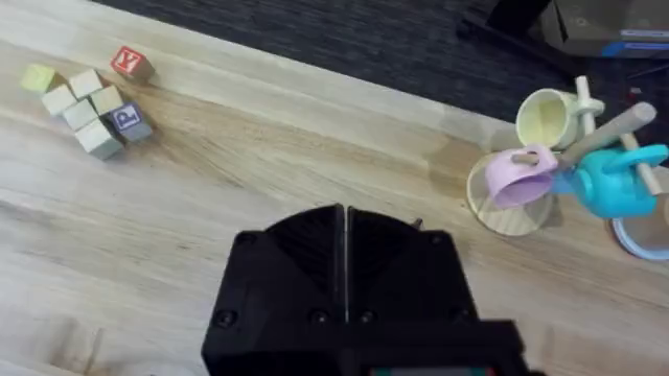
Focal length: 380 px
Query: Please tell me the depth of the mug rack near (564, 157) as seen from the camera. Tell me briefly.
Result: Around 13.5 inches.
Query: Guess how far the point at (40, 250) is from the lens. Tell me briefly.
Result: It's roughly 16.2 inches from the lens.
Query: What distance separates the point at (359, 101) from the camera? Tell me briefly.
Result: It's about 18.9 inches away.
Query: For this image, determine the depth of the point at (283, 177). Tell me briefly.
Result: Close to 17.7 inches.
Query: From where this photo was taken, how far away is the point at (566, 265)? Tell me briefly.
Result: I'd say 17.2 inches.
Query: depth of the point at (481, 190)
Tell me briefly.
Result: Somewhere near 17.6 inches.
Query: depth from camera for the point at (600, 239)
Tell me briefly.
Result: The point at (600, 239) sits about 17.6 inches away.
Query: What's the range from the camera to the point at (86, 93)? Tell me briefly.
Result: Approximately 17.0 inches.
